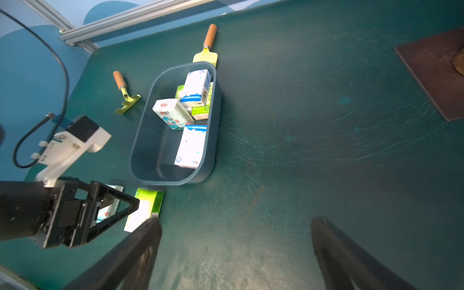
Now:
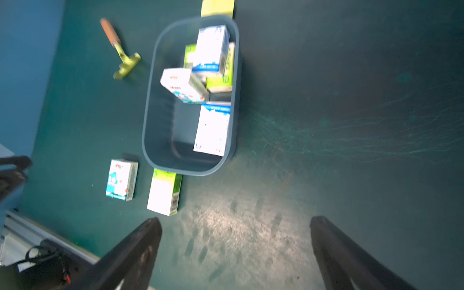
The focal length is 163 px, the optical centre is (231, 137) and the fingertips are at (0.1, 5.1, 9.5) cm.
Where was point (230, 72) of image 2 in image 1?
[210, 102]
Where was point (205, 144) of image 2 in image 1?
[184, 157]
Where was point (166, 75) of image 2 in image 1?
[158, 104]
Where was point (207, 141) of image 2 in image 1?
[186, 154]
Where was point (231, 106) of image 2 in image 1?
[207, 125]
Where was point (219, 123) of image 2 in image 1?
[197, 139]
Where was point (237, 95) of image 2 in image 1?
[214, 117]
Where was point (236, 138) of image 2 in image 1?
[214, 156]
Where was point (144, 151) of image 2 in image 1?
[129, 167]
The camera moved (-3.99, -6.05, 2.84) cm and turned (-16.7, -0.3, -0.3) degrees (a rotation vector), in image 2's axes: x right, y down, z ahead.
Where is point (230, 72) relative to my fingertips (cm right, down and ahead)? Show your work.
Same point in image 1: (210, 102)
Lens distortion: small
Without the rotation = (210, 102) rotated by (16.7, 0.3, 0.3) degrees = (209, 47)
Shift in y = 47 - 72 = -25 px
Pixels from centre = 47 - 137 = -90 px
Depth = (focal length * move down - pixels from centre * move ahead) / shift = (163 * (-6.05) - (-90) * 2.84) / (-25) = (-986.15 - (-255.6)) / (-25) = -730.55 / (-25) = 29.2 cm
Right of the camera ~ -0.3 cm
Down from the camera ~ -10.8 cm
Offset = (right, down, depth) - fingertips = (-0.3, -10.8, 29.2) - (0.1, 5.1, 9.5) = (-0.4, -15.9, 19.7) cm
Between the fingers? no
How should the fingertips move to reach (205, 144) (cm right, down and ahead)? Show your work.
Same point in image 1: (184, 157)
Lens distortion: small
Without the rotation = (184, 157) rotated by (16.7, 0.3, 0.3) degrees = (185, 109)
Shift in y = 109 - 144 = -35 px
Pixels from centre = 109 - 137 = -28 px
Depth = (focal length * move down - pixels from centre * move ahead) / shift = (163 * (-6.05) - (-28) * 2.84) / (-35) = (-986.15 - (-79.52)) / (-35) = -906.63 / (-35) = 25.9 cm
Right of the camera = (x - centre x) * depth / focal length = (205 - 231) * 25.9 / 163 = -4.1 cm
Down from the camera = (y - centre y) * depth / focal length = (144 - 137) * 25.9 / 163 = 1.1 cm
Offset = (right, down, depth) - fingertips = (-4.1, 1.1, 25.9) - (0.1, 5.1, 9.5) = (-4.2, -4.0, 16.4) cm
Between the fingers? no
